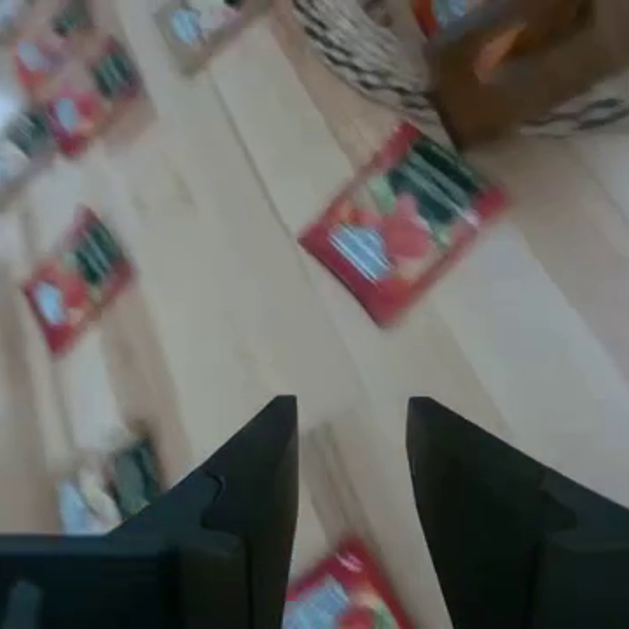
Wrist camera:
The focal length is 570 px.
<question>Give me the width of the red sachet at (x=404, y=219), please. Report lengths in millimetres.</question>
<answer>~74 millimetres</answer>
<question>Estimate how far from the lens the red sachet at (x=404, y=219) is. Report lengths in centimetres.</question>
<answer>~25.2 centimetres</answer>
